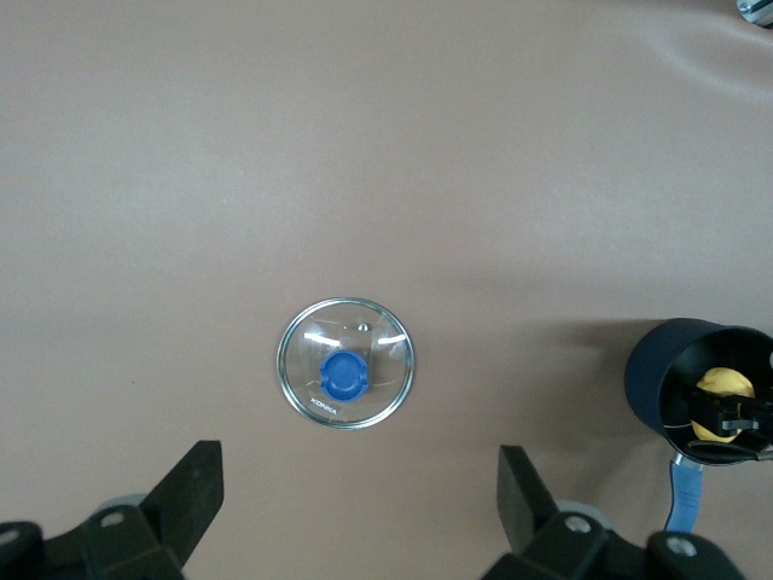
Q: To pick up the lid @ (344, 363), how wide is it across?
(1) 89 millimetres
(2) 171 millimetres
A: (2)
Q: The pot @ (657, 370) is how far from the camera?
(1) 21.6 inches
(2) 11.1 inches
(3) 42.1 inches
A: (1)
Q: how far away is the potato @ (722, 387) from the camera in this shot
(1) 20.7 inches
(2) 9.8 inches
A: (1)
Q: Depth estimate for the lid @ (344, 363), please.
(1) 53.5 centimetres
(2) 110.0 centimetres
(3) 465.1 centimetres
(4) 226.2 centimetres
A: (1)
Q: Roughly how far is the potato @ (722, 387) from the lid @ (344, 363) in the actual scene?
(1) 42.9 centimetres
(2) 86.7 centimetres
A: (1)
